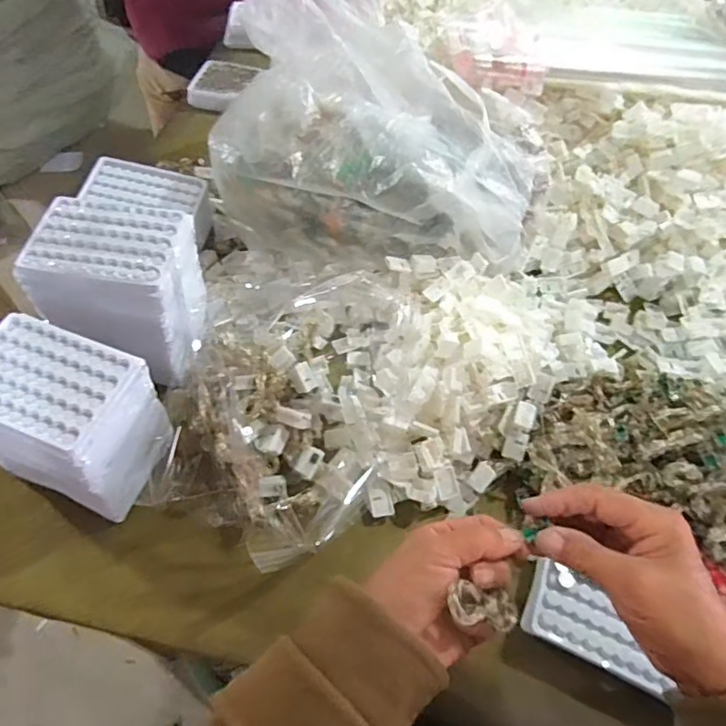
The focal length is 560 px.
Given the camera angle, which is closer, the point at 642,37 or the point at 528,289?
the point at 528,289

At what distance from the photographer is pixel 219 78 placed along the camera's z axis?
82.1 centimetres

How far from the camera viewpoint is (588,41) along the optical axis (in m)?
0.811

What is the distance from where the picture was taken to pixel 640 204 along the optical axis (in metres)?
0.666

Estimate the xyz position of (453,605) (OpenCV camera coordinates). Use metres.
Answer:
(0.051, 0.138, 0.330)

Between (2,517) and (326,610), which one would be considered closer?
(326,610)

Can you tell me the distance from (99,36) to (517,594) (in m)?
1.995

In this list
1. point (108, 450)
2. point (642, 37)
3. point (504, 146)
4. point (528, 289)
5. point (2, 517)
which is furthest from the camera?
point (642, 37)

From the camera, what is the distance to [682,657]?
1.046 ft

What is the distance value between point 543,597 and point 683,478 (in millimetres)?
155

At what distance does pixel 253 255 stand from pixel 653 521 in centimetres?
47.0

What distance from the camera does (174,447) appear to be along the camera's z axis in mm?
508

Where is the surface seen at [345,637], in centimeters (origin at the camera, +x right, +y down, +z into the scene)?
(-1.1, 15.6, 32.6)

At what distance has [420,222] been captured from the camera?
0.587 m

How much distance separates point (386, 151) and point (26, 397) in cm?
37.5

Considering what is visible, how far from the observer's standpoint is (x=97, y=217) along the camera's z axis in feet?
1.547

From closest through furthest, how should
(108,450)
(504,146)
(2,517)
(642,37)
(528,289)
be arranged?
(108,450)
(2,517)
(504,146)
(528,289)
(642,37)

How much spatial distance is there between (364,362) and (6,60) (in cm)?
163.4

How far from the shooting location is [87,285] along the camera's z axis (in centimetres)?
44.6

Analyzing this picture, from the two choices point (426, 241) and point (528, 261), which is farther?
point (528, 261)

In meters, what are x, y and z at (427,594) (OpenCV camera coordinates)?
(0.037, 0.134, 0.335)

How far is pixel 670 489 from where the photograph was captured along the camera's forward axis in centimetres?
50.1

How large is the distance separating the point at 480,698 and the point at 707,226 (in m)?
0.548
